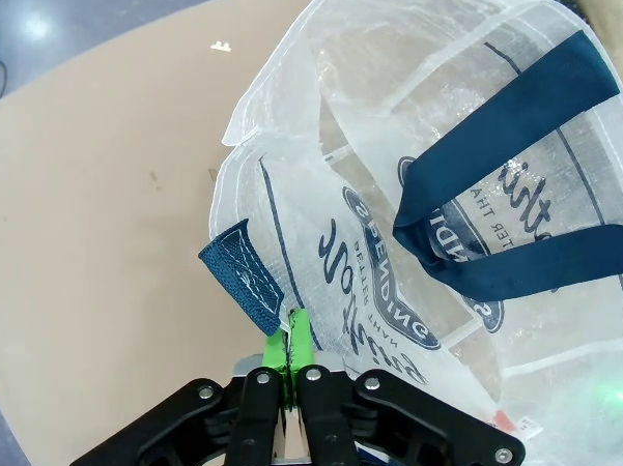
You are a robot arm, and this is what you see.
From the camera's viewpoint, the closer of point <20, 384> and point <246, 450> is point <246, 450>.
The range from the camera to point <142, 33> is 33.9 centimetres.
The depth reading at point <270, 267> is 14.4 centimetres.
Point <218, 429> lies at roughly 9.5 centimetres from the camera.
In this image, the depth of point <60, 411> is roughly 32.5 centimetres.
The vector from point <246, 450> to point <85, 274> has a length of 33.5 centimetres.
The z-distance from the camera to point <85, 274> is 33.2 centimetres.
